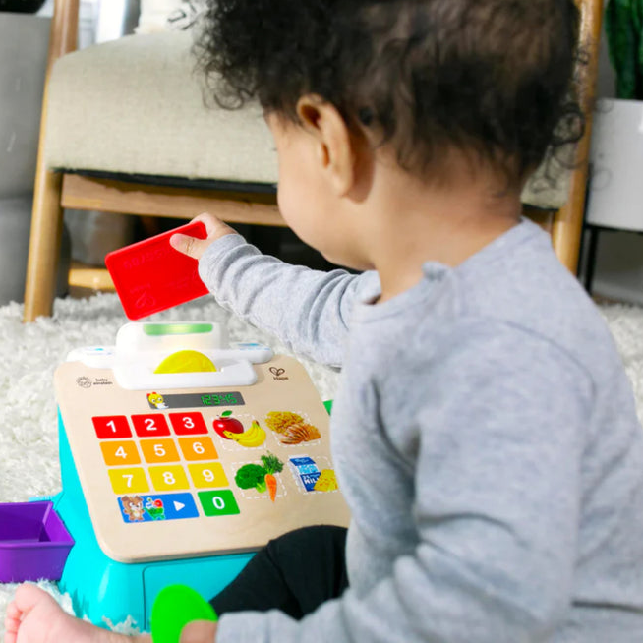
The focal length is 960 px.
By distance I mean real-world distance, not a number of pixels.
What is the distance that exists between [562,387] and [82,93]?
1015mm

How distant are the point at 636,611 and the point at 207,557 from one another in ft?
0.97

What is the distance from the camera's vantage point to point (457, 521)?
1.40 feet

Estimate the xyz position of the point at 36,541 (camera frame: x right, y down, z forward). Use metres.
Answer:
(-0.23, 0.18, 0.77)

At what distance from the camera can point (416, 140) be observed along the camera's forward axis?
49 cm

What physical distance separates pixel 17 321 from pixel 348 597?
1.08 meters

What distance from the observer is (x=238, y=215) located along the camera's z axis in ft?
4.49

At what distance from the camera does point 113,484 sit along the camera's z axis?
68cm

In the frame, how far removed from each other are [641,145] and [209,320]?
0.89 meters

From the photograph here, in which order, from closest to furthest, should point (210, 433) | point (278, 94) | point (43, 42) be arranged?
point (278, 94) < point (210, 433) < point (43, 42)

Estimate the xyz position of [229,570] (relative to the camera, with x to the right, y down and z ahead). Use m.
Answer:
(-0.06, 0.17, 0.67)

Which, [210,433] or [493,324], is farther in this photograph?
[210,433]

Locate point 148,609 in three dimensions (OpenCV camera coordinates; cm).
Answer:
(-12, 20, 66)

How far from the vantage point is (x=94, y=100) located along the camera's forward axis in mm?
1288

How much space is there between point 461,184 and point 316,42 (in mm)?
107

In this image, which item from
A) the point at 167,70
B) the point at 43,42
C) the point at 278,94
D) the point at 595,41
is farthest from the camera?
the point at 43,42

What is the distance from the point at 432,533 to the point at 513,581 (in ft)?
0.14

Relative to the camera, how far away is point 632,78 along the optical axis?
74.0 inches

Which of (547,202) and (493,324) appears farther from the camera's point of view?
(547,202)

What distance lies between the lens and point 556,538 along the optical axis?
1.39 feet

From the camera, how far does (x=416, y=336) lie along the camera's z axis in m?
0.47

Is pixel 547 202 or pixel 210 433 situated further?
pixel 547 202

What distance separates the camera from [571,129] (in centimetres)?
56
